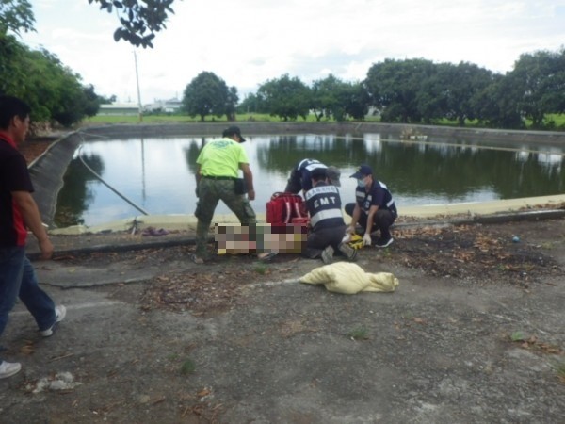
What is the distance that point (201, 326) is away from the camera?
3.78 metres

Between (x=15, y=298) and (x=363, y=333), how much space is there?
257 centimetres

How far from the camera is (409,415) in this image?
2.71m

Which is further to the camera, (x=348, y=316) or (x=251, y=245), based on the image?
(x=251, y=245)

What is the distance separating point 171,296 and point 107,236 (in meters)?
2.96

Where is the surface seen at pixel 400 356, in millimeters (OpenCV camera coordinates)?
(881, 1078, 3363)

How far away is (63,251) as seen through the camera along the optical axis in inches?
224

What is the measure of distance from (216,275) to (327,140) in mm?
40717

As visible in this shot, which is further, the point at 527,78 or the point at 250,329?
the point at 527,78

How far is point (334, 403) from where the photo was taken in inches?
111

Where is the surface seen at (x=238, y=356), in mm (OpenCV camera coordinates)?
(-324, 1071, 3342)

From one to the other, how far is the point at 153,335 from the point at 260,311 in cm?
96

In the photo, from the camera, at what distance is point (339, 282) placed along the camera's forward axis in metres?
4.39

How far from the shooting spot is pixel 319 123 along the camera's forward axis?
61.6 m

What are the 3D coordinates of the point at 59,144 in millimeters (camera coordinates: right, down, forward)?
(-14231, -4302, 28828)

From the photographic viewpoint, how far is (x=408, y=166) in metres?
23.3

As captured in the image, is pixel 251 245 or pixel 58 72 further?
pixel 58 72

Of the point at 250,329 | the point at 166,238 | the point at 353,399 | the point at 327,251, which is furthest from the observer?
the point at 166,238

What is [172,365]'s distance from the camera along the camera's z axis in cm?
321

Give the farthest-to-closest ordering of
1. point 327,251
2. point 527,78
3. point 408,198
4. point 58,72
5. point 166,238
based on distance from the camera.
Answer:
point 527,78 → point 58,72 → point 408,198 → point 166,238 → point 327,251

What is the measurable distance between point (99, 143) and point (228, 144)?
128ft

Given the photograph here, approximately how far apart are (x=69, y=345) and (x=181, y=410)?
1234 mm

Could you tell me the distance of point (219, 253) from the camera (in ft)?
18.7
